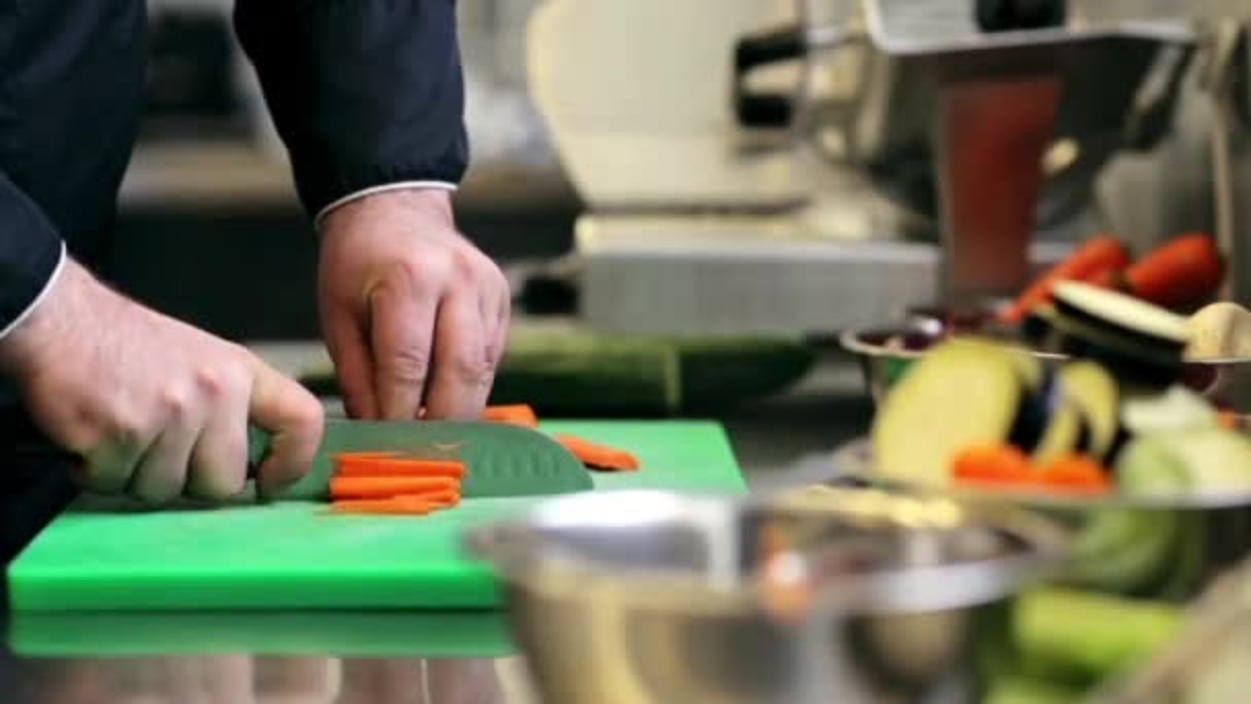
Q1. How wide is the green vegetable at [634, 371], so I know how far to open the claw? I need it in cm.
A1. 5

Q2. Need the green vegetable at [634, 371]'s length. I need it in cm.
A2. 33

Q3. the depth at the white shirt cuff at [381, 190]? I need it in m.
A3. 2.09

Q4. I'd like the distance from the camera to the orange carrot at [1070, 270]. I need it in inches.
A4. 81

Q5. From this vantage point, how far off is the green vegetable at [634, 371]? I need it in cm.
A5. 231

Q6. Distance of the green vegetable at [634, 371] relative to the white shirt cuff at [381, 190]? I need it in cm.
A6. 29

